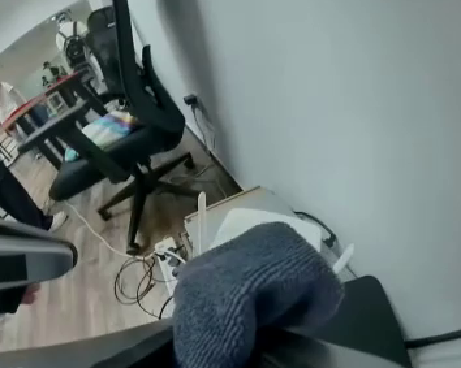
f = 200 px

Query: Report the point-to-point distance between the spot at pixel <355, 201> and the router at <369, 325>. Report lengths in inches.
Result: 7.2
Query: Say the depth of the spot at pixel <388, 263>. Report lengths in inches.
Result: 9.9
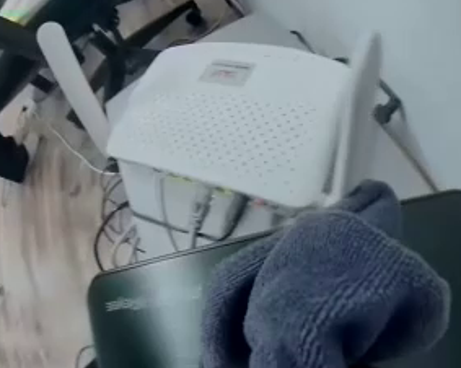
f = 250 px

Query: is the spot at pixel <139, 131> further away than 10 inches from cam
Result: no
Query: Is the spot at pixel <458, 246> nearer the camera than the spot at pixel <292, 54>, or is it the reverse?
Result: spot at pixel <458, 246>
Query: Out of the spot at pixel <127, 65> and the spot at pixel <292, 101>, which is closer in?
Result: spot at pixel <292, 101>
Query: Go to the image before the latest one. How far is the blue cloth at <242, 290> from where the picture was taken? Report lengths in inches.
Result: 2.2
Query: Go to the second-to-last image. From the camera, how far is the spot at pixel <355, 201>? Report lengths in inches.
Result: 11.5
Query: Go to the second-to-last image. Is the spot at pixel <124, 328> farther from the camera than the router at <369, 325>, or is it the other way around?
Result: spot at pixel <124, 328>
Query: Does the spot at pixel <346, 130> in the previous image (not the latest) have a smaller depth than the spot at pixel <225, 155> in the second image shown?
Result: no
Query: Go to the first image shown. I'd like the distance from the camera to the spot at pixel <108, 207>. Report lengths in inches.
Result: 38.5
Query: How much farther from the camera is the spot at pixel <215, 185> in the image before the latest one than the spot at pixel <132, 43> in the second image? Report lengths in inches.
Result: 10.0
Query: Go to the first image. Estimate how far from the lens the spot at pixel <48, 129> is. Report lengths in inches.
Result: 15.2
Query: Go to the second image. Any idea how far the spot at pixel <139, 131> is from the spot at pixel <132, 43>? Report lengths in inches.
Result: 31.7
